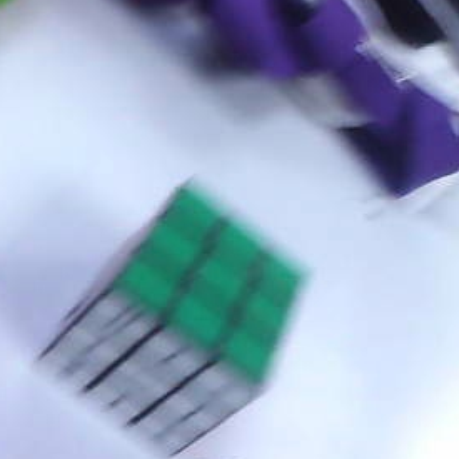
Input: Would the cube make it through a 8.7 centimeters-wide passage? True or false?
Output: true
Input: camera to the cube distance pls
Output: approx. 22.8 centimeters
